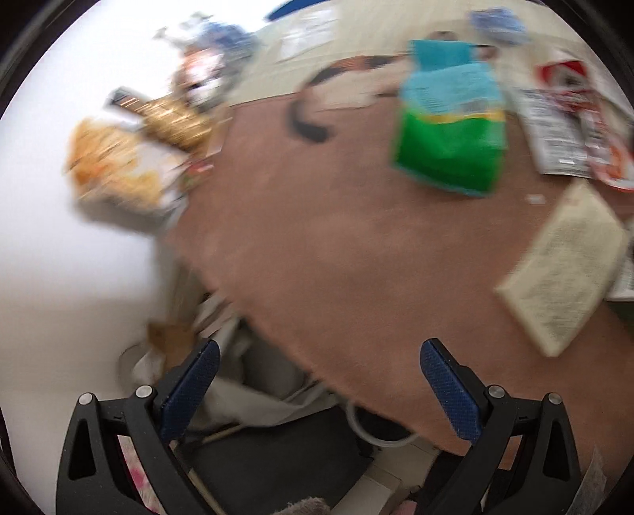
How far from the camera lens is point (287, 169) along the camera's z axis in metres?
0.28

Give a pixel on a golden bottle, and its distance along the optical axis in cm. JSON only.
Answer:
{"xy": [170, 119], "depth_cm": 35.4}

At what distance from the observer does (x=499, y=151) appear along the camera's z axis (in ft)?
0.42

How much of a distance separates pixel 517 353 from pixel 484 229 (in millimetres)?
100

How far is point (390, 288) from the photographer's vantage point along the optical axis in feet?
0.64

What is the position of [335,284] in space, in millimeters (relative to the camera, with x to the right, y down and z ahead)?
(16, 16, 224)

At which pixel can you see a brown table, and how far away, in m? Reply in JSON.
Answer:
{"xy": [325, 246], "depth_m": 0.236}

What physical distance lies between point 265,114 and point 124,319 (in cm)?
76.2

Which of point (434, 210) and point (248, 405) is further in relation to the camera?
point (248, 405)

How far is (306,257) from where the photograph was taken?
24.7 cm

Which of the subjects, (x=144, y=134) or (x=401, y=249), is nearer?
(x=401, y=249)

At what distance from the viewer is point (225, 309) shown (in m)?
0.63

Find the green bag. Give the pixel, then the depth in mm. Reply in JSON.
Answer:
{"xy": [452, 131], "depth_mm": 137}

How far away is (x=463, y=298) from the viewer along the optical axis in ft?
0.53

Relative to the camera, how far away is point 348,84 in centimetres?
24.5

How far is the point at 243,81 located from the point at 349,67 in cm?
28.8

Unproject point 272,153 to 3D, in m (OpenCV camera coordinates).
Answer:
(-0.062, -0.153, 0.301)

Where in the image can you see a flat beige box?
[563, 266]

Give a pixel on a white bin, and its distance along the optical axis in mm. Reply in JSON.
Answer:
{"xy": [380, 432], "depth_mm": 628}

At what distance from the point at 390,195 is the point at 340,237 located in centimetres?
6.2

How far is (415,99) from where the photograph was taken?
160mm

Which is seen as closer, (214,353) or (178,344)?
(214,353)
